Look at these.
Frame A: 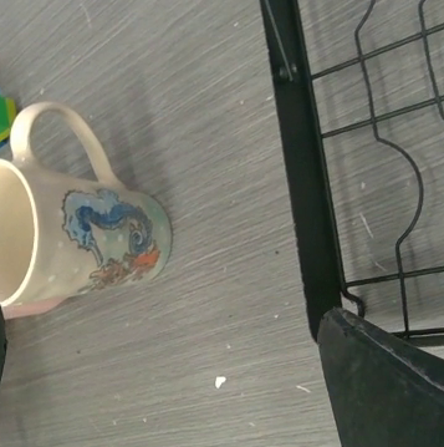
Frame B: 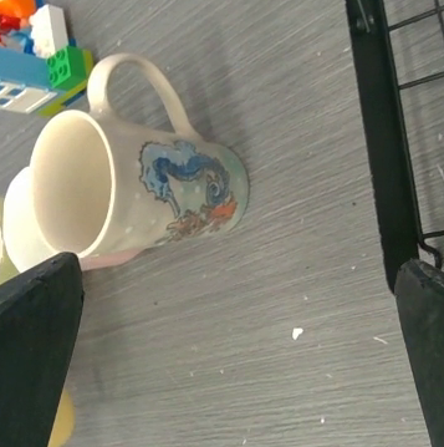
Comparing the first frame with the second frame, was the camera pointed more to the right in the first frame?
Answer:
yes
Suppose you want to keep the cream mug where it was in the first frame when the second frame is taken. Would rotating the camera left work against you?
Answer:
yes
